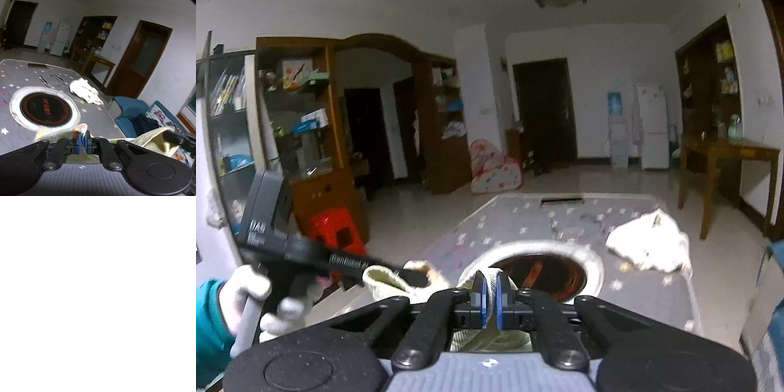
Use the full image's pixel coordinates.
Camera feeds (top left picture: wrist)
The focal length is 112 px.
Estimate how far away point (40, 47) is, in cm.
395.4
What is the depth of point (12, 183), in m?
0.037
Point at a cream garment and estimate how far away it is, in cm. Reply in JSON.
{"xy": [86, 92], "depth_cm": 66.7}
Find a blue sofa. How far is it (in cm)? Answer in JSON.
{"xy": [131, 111], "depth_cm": 130.3}
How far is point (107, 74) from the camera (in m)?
2.683
